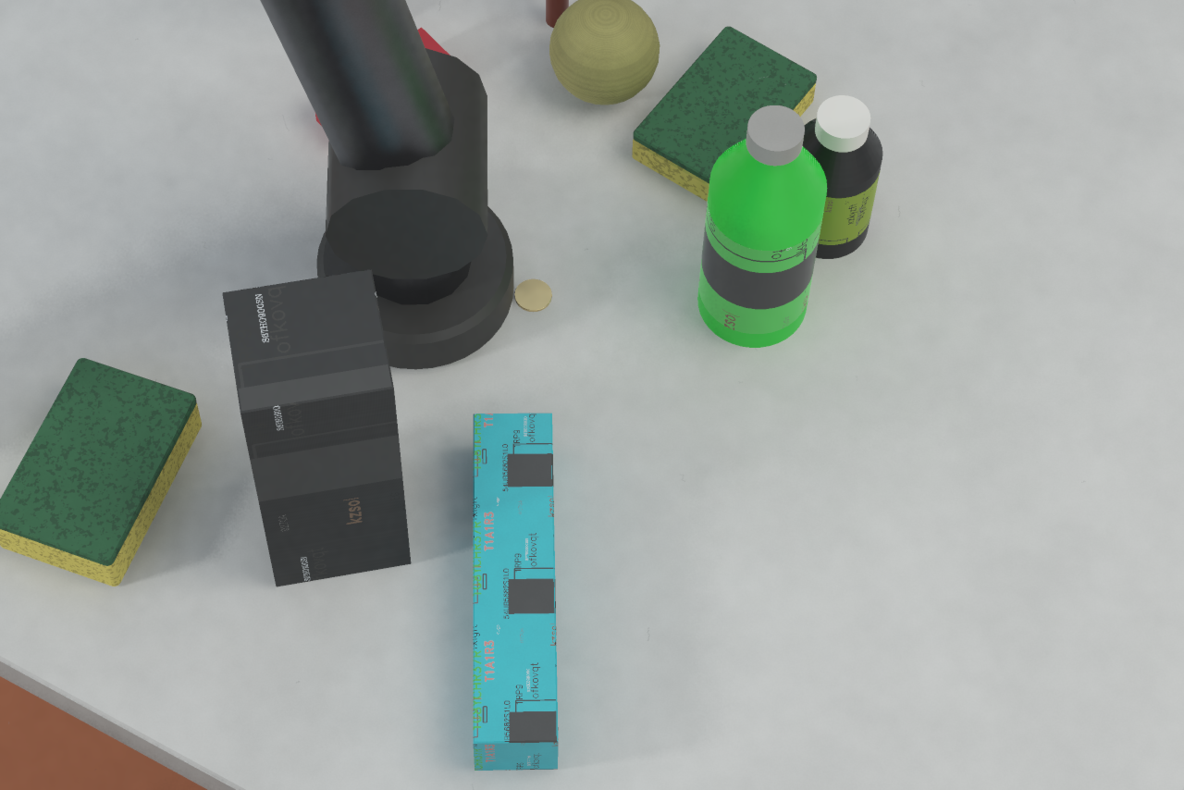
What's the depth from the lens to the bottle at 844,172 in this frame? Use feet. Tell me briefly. The bottle at 844,172 sits 4.6 feet from the camera.
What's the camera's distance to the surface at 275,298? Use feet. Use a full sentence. Measured from the camera, the surface at 275,298 is 4.0 feet away.
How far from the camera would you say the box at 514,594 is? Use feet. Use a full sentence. From the look of it, the box at 514,594 is 4.3 feet from the camera.
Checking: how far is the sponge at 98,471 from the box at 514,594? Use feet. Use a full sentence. Going straight from the sponge at 98,471 to the box at 514,594 covers 0.8 feet.
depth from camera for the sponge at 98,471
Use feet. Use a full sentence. The distance from the camera to the sponge at 98,471 is 4.4 feet.
